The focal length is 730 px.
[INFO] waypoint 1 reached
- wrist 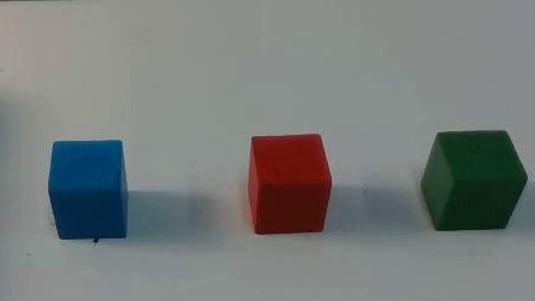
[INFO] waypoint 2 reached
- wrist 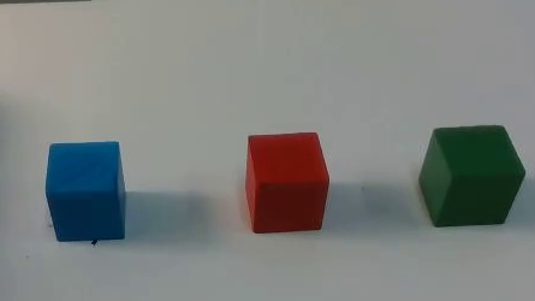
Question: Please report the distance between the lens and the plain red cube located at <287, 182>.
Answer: 49.1 centimetres

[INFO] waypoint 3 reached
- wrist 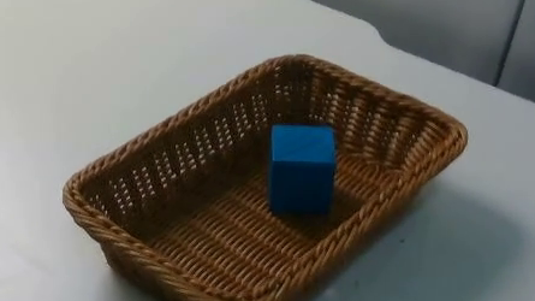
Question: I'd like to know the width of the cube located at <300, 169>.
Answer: 5.1 centimetres

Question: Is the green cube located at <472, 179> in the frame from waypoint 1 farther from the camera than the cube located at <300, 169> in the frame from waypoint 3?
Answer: no

